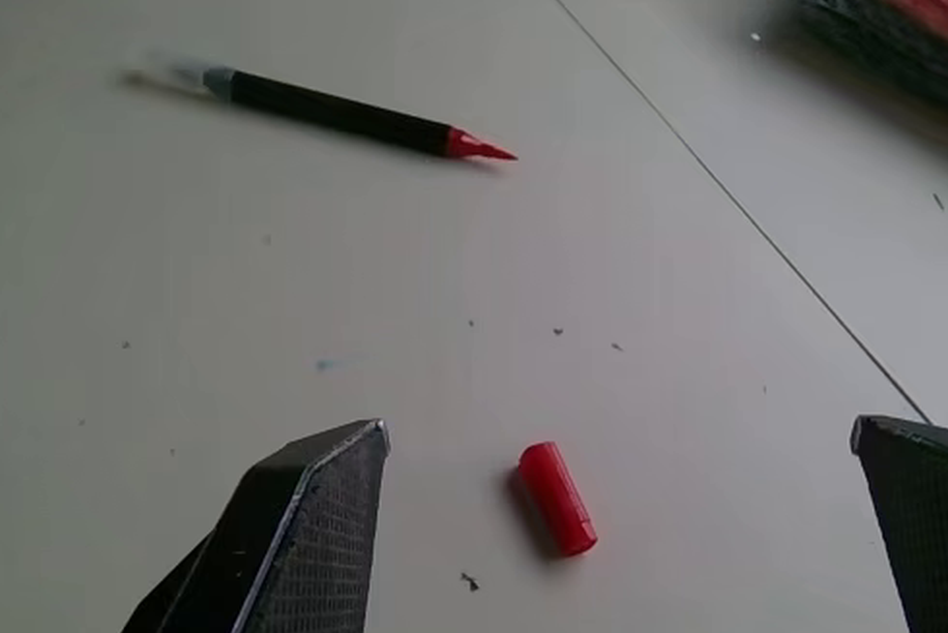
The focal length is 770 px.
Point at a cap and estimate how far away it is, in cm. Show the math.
Position in the image: (558, 496)
Endpoints: (530, 446), (583, 552)
Size in the image = sqrt((583 - 530)^2 + (552 - 446)^2) = 119 px
Real size ≈ 3.2 cm
Distance from the camera = focal length * real size / size in the image = 770 * 3.2 / 119 = 20.7 cm
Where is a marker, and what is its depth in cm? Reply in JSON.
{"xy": [335, 111], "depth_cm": 28.5}
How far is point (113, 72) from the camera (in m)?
0.28
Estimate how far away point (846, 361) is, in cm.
28.5
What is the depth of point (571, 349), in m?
0.25
